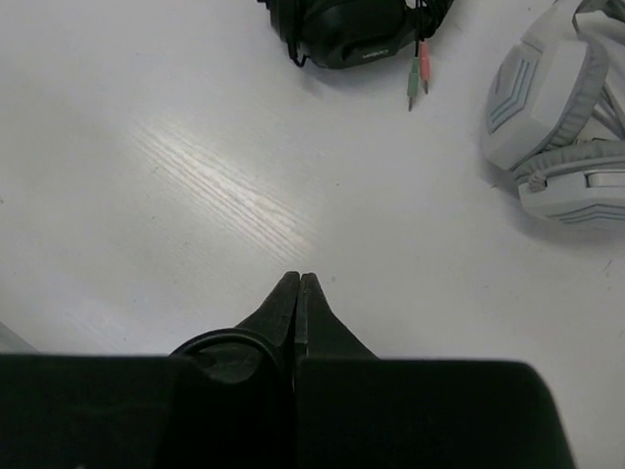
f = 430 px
the point at (233, 128) range from camera	38 centimeters
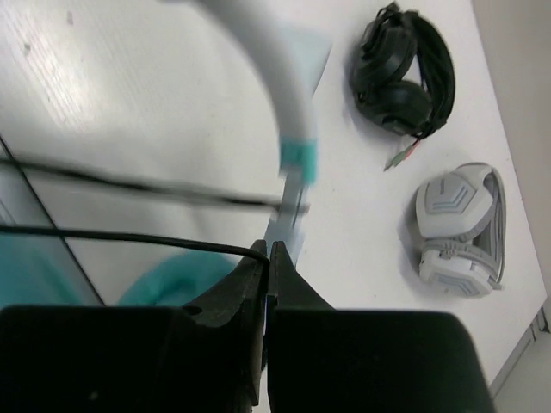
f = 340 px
the point at (9, 232) range from camera	25 centimeters
